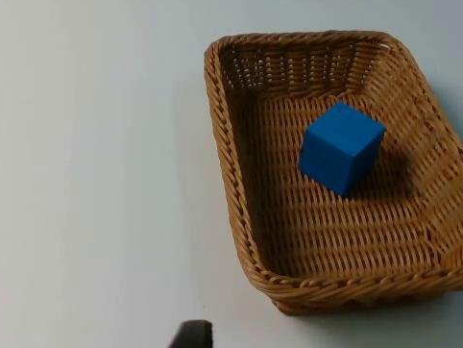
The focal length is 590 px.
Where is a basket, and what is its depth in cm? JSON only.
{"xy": [225, 142], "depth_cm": 47.6}
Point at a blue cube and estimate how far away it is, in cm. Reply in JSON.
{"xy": [342, 148], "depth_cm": 47.9}
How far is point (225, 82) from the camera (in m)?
0.55
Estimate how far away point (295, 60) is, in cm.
58.8
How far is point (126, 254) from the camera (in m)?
0.47
